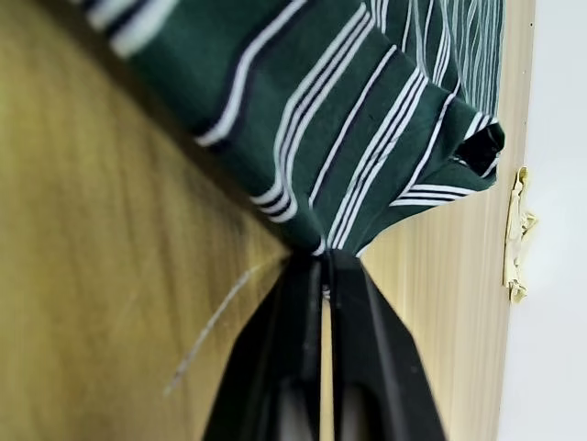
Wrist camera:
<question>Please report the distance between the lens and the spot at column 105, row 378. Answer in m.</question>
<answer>Looks like 0.068 m.</answer>
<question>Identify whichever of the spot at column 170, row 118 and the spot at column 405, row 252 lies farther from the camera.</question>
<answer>It's the spot at column 405, row 252.</answer>
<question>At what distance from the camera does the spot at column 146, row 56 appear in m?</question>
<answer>Close to 0.061 m.</answer>
